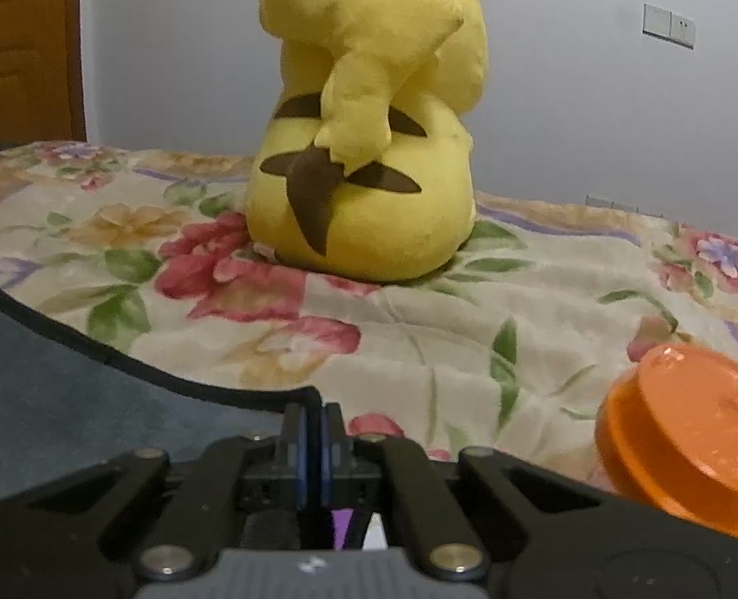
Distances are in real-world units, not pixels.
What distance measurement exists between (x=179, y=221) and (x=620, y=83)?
126.0cm

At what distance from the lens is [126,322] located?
390 millimetres

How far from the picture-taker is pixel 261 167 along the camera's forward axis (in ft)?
1.548

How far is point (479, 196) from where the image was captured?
27.95 inches

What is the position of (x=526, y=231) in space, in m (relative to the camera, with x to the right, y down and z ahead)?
(0.208, -0.088, 0.624)

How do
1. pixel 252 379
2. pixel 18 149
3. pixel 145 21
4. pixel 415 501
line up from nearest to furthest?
pixel 415 501, pixel 252 379, pixel 18 149, pixel 145 21

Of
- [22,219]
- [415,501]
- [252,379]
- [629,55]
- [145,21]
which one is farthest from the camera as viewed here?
[145,21]

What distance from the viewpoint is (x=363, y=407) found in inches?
13.14

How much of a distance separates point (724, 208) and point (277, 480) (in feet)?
5.502

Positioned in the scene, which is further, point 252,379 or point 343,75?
point 343,75

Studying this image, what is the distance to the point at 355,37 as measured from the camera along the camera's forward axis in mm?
366

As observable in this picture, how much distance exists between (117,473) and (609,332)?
1.521 ft

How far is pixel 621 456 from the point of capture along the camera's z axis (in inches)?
4.73

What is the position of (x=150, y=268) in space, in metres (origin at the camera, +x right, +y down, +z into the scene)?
(-0.218, -0.031, 0.458)

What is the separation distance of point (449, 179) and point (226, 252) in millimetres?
251

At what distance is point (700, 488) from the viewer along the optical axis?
0.333ft

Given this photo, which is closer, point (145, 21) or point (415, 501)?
point (415, 501)

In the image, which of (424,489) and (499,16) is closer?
(424,489)

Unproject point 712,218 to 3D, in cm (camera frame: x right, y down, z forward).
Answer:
(110.8, -25.3, 128.1)

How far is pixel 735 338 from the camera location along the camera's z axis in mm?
459

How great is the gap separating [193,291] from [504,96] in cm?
118.2

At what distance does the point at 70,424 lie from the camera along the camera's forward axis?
0.176 metres

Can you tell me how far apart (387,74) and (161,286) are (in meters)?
0.283
